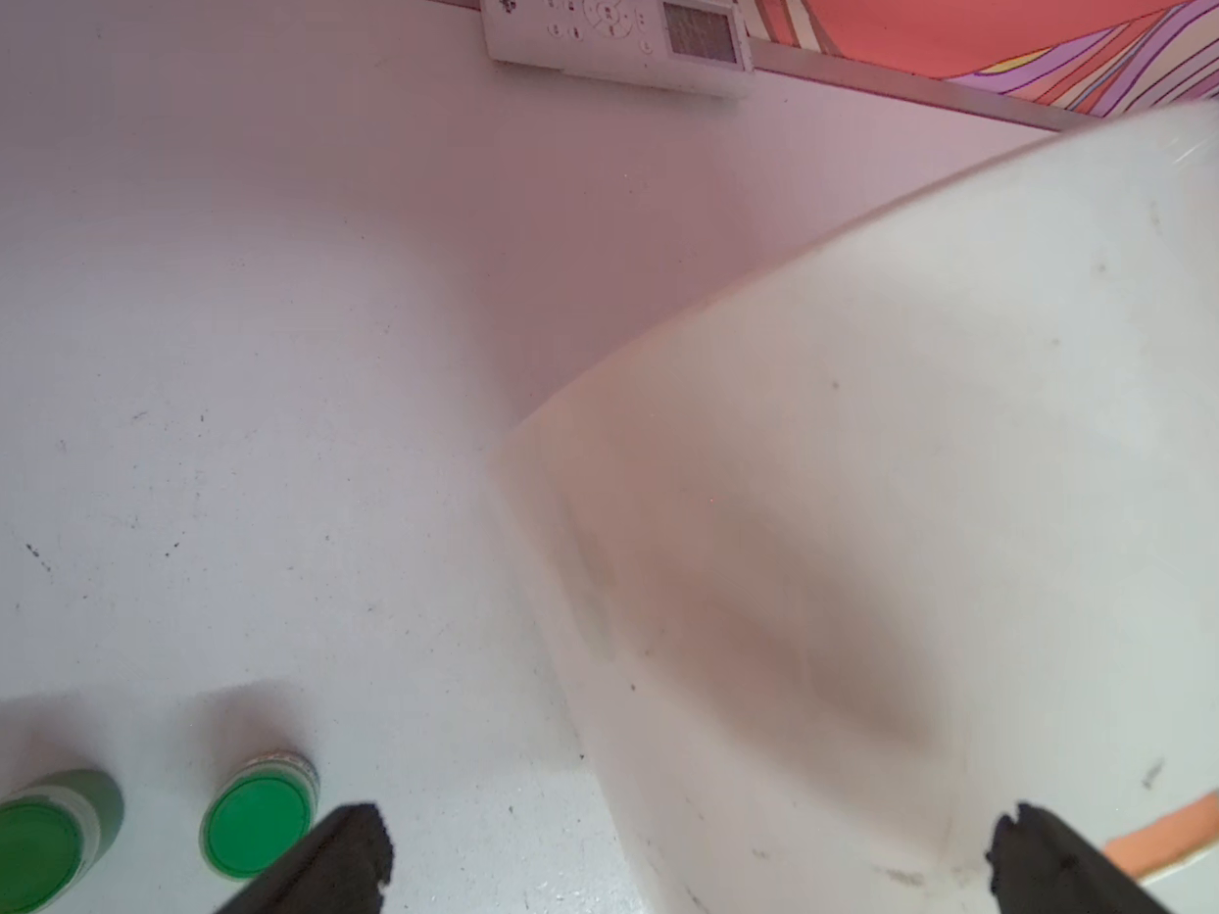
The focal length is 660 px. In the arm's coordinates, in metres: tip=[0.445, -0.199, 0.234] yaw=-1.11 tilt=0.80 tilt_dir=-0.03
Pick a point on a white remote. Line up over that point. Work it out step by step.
White remote: pixel (611, 24)
Spot straight below the gripper: (469, 700)
Offset right in the image: about 0.048 m
Offset up in the image: about 0.322 m
Image right, in the arm's axes = (cos(yaw), sin(yaw)) = (cos(-1.11), sin(-1.11)) = (0.445, -0.896)
Image up, in the arm's axes = (-sin(yaw), cos(yaw)) = (0.896, 0.445)
Move = offset right * image right + offset up * image up = 0.048 * (0.445, -0.896) + 0.322 * (0.896, 0.445) = (0.310, 0.100) m
Goal = tip + move = (0.445, -0.199) + (0.310, 0.100) = (0.755, -0.099) m
Distance to move = sqrt(0.310^2 + 0.100^2) = 0.326 m
Lined up to begin with (within 0.02 m)? 0.326 >= 0.02, so no
